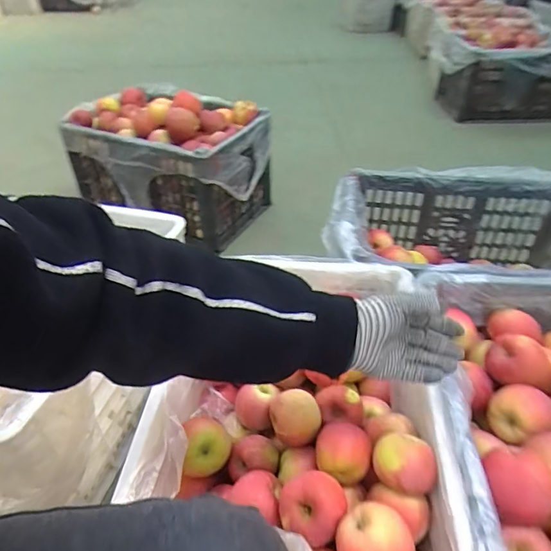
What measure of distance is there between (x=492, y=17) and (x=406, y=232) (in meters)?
1.62

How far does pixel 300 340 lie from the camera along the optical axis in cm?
40.1

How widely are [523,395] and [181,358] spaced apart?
1.447ft

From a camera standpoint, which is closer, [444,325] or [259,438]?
[444,325]

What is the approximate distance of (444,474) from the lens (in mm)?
470

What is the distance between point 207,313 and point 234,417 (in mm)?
303

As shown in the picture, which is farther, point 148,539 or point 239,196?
point 239,196

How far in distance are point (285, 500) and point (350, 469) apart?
0.08 metres

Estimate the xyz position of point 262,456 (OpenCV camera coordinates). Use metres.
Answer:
(-0.016, 0.225, 0.555)

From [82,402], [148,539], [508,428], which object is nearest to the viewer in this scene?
[148,539]

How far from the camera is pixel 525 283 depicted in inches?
27.03

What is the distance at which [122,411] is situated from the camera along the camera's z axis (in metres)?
0.75

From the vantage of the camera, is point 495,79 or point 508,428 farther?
point 495,79

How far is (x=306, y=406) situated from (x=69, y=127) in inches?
40.66

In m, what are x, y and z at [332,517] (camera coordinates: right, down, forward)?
(0.058, 0.244, 0.447)

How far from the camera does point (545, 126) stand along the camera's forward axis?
182.1 cm

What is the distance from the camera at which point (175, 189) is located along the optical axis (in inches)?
45.11

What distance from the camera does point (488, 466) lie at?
1.505 ft

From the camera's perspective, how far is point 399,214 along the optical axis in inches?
41.91

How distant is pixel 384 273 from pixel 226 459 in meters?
0.37

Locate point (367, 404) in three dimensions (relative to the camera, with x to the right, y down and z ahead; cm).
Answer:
(12.8, 18.0, 61.8)

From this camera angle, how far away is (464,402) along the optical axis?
53.0 cm

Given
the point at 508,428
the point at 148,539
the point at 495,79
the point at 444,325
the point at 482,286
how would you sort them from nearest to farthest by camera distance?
1. the point at 148,539
2. the point at 444,325
3. the point at 508,428
4. the point at 482,286
5. the point at 495,79
